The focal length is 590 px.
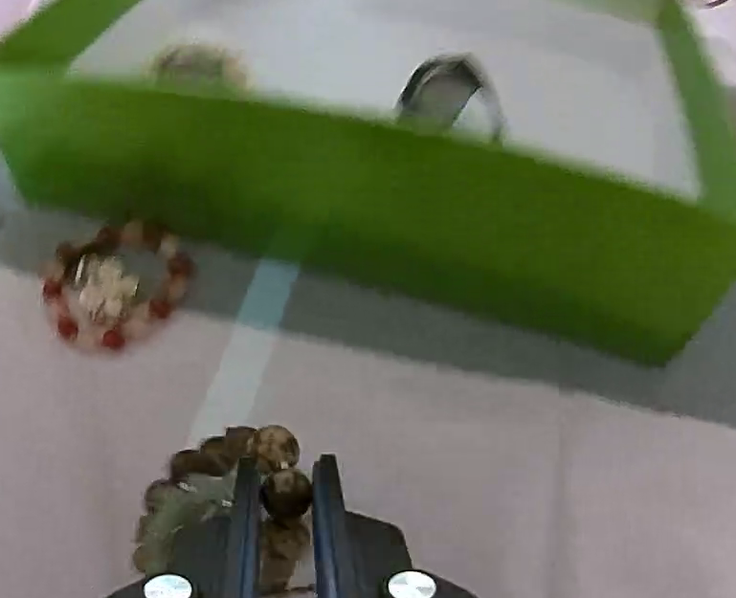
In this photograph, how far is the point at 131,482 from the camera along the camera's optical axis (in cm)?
16.2

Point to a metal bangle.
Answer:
(453,91)

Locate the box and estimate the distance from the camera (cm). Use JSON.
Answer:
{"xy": [395, 191], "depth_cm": 16.9}

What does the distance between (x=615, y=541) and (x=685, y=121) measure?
17.3 cm

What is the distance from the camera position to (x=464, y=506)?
166mm

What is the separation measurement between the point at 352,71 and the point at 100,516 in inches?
9.32

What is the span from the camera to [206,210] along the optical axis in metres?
0.201

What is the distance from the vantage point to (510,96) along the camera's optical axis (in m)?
0.280

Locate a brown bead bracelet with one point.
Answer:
(204, 478)

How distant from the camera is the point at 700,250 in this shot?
150 mm

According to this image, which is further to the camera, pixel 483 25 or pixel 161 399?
pixel 483 25

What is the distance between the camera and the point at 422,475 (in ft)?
0.561

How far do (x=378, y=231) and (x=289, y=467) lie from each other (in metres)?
0.085

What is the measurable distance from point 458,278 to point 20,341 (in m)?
0.157

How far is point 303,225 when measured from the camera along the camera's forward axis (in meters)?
0.193

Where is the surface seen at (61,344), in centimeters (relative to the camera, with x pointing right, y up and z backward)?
(-10.8, -1.6, -18.9)

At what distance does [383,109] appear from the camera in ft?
0.885

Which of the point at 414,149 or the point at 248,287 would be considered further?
the point at 248,287

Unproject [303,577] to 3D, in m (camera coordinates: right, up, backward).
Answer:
(-0.016, -0.075, -0.146)

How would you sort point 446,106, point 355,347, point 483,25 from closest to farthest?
point 355,347 → point 446,106 → point 483,25
